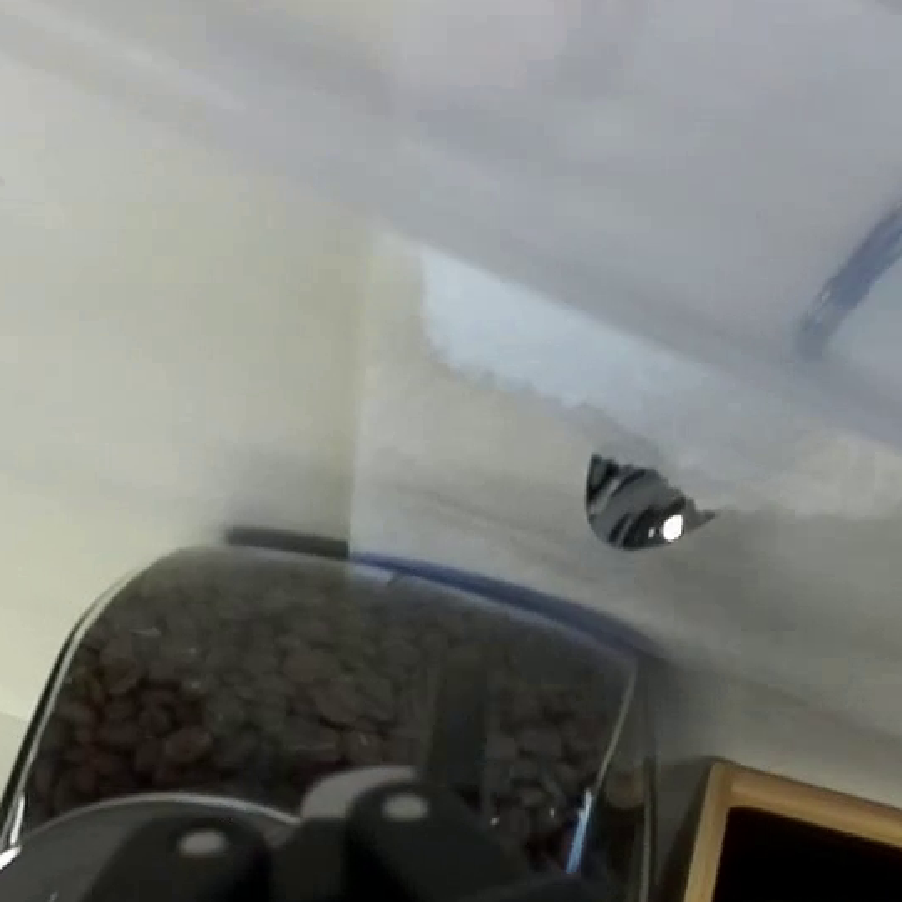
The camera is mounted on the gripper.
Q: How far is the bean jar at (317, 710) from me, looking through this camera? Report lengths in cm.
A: 27.4 centimeters
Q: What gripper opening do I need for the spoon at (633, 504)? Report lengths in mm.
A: 19 millimeters
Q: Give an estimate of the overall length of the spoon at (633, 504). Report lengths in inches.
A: 1.1 inches
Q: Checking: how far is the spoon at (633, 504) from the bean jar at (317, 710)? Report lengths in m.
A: 0.085 meters
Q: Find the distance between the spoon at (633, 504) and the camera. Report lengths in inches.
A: 11.1 inches
